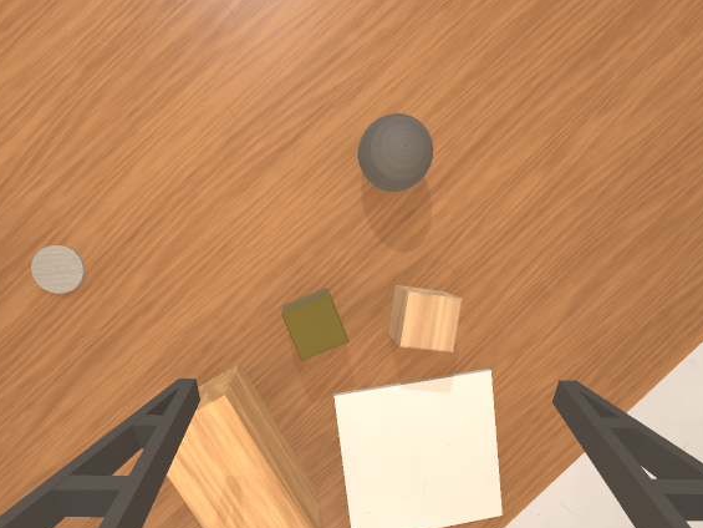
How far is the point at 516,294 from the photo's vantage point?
19.8cm

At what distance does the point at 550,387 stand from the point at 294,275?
15.0cm

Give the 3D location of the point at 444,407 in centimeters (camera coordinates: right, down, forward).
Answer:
(4.8, 7.4, 19.4)

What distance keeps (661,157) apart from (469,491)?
202 mm

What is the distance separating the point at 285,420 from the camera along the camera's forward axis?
0.610 feet

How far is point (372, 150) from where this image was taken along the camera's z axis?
0.509 feet

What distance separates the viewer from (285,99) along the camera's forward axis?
17.5 centimetres

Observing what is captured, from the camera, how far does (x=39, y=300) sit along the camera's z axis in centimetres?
16.7

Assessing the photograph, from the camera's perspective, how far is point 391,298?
0.189m

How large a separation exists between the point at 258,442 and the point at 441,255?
120 millimetres

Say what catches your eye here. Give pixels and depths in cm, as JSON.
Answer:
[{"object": "ball", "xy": [395, 152], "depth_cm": 15.2}, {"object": "block", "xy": [314, 324], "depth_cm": 16.2}, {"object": "coin", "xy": [57, 269], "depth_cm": 16.5}, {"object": "tile", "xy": [419, 455], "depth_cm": 19.4}]

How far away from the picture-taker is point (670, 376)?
214mm

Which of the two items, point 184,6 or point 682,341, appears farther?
point 682,341

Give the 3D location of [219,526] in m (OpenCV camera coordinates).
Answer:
(-0.053, 0.105, 0.146)

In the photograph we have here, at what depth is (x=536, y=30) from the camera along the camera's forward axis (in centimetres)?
18.9

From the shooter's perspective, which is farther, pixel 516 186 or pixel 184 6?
pixel 516 186

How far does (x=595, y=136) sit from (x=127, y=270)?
238 mm
